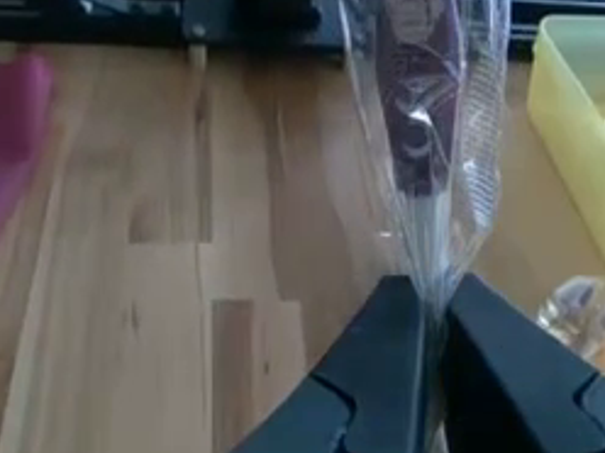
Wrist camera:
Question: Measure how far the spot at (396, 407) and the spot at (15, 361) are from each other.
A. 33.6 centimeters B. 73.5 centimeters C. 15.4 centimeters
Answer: A

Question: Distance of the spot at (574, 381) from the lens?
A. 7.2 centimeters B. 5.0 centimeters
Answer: A

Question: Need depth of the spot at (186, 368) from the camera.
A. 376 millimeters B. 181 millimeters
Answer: A

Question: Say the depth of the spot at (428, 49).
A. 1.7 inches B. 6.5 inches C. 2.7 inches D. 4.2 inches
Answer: D

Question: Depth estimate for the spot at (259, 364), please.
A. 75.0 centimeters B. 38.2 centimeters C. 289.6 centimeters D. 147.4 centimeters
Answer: B

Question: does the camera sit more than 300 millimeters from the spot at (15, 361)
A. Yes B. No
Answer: A

